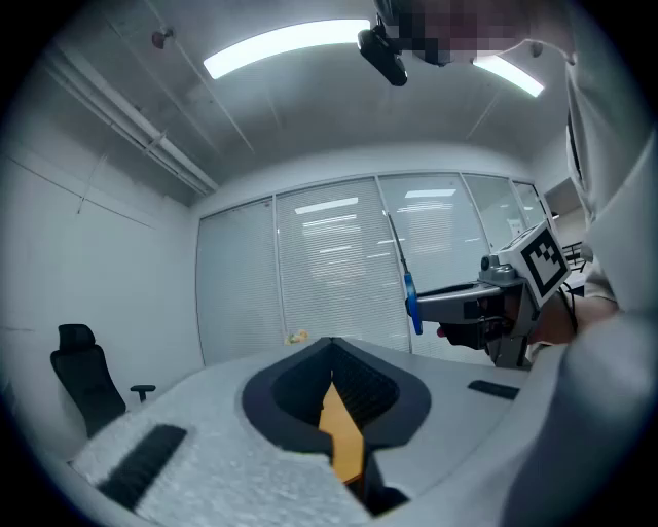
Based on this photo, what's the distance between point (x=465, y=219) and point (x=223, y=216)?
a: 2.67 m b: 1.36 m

a

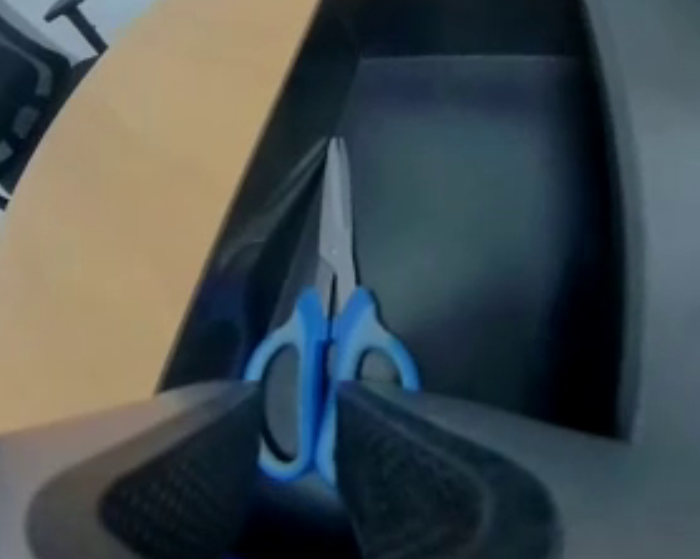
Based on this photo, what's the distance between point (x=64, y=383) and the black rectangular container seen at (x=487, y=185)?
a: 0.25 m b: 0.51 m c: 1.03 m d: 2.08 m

a

